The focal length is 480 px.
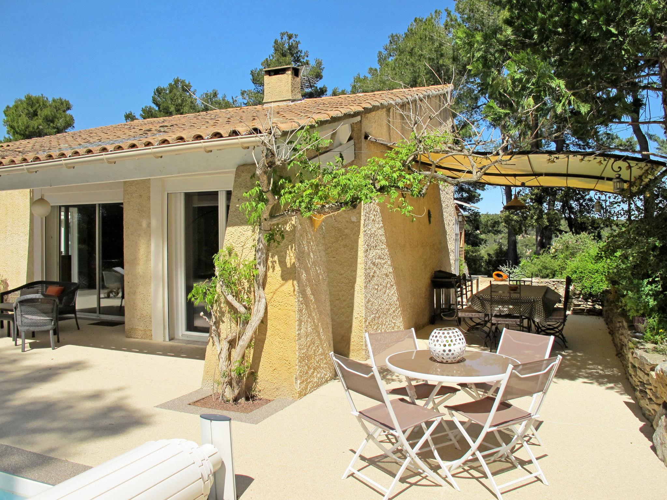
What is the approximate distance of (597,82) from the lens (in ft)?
23.1

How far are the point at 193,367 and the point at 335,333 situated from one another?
7.48 feet

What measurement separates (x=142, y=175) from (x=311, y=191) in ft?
10.2

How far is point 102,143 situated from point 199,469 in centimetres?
569

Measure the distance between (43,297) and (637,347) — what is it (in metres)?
8.78

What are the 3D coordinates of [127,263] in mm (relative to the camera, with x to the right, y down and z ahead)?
(-3840, 252, 8984)

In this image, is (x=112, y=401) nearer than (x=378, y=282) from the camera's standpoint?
Yes

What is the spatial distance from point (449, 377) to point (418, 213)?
770 cm

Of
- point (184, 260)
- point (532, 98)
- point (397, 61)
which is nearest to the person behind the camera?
point (532, 98)

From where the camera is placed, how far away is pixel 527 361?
4992 mm

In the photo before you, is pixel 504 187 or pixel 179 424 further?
pixel 504 187

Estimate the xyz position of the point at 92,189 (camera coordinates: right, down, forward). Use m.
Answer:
(-4.98, -1.24, 9.96)

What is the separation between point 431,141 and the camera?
6.47 metres

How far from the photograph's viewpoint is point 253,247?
235 inches

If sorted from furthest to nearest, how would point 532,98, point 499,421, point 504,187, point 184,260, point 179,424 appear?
point 504,187 > point 184,260 > point 532,98 > point 179,424 > point 499,421

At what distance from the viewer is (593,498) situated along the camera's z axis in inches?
143

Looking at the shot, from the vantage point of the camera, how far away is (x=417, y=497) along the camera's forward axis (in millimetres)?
3682

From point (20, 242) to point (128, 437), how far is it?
7558 millimetres

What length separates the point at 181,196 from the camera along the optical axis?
8555 millimetres

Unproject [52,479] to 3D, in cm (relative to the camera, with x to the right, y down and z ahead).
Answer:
(-224, 183, 384)

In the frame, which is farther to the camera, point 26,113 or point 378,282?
point 26,113

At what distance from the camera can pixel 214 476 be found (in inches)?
133

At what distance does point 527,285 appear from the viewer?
1358cm
